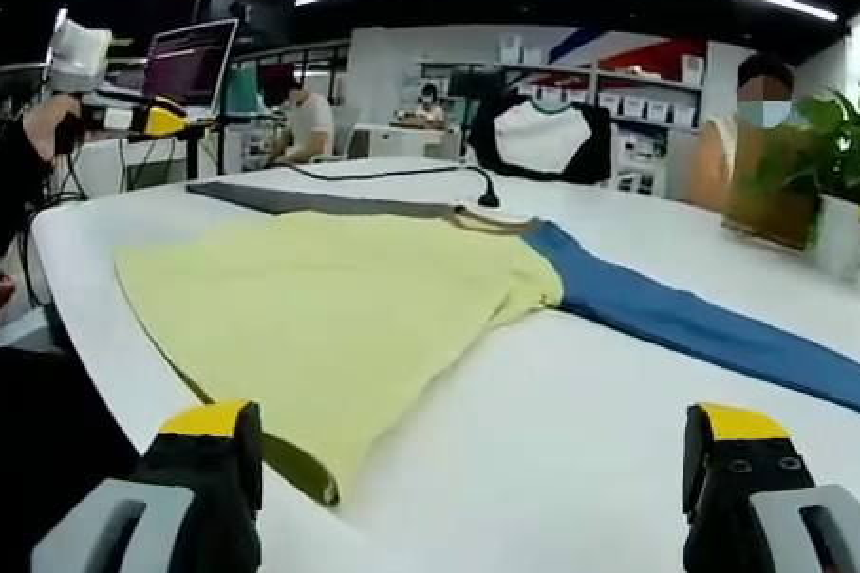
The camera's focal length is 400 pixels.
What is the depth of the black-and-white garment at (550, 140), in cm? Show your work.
Real size ≈ 46.4 cm
Edges: (470, 128), (609, 149)
Apparent size = √((609 - 470)² + (149 - 128)²) = 141 px
Depth = focal length × real size / apparent size = 400 × 46.4 / 141 = 131.6 cm
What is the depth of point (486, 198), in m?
0.655
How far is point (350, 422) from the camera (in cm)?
15.9
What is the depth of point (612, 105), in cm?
472.8
